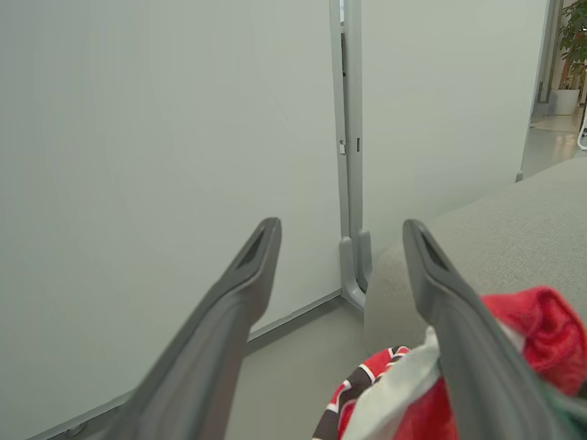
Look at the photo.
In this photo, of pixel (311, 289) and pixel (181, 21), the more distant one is pixel (311, 289).
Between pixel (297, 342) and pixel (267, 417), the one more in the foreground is pixel (267, 417).
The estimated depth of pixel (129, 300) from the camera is 0.649 meters.
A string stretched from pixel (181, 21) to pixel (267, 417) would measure 0.779 meters.
